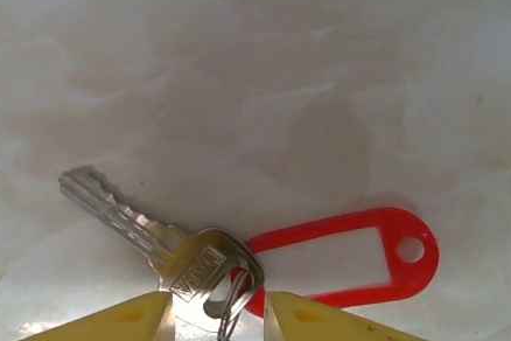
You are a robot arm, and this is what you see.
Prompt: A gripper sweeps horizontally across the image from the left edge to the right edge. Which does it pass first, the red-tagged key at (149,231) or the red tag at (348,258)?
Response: the red-tagged key

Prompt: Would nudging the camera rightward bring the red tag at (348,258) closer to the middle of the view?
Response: yes

